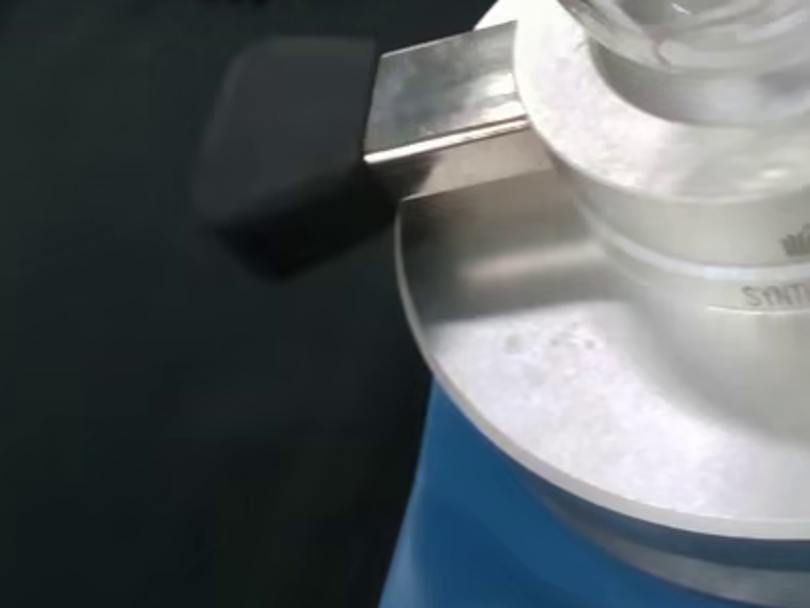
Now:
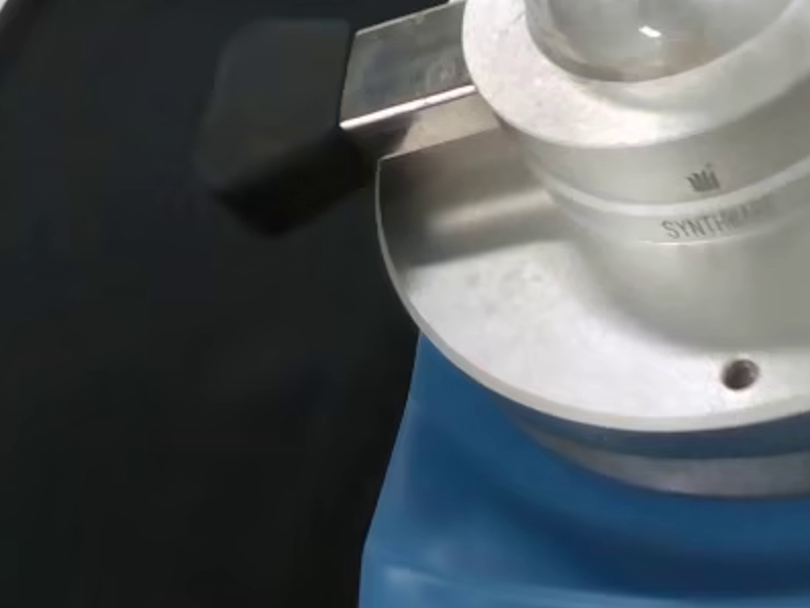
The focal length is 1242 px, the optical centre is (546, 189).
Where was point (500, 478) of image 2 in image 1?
[527, 570]
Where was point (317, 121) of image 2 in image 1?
[337, 152]
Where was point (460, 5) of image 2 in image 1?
[506, 29]
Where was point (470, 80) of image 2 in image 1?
[523, 115]
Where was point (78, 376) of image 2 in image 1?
[28, 417]
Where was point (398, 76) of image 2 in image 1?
[433, 106]
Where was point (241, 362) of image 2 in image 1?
[212, 409]
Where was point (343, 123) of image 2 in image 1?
[368, 156]
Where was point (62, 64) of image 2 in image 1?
[22, 73]
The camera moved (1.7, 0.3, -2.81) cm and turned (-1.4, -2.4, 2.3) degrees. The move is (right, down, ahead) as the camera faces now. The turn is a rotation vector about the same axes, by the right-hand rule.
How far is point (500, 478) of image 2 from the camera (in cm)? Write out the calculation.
Same point in image 1: (527, 570)
Lens distortion: small
Corrected for the turn = (527, 570) rotated by (1.4, 2.4, -2.3) degrees = (594, 537)
Shift in x = 594 - 500 = 94 px
Pixels from centre = 594 - 546 = 48 px
Depth = (focal length * move right - pixels from centre * move ahead) / shift = (1242 * 1.7 - 48 * (-2.81)) / 94 = (2111.4 - (-134.88)) / 94 = 2246.28 / 94 = 23.9 cm
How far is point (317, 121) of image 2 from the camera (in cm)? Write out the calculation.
Same point in image 1: (337, 152)
Lens distortion: small
Corrected for the turn = (337, 152) rotated by (1.4, 2.4, -2.3) degrees = (388, 129)
Shift in x = 388 - 317 = 71 px
Pixels from centre = 388 - 546 = -158 px
Depth = (focal length * move right - pixels from centre * move ahead) / shift = (1242 * 1.7 - (-158) * (-2.81)) / 71 = (2111.4 - 443.98) / 71 = 1667.42 / 71 = 23.5 cm
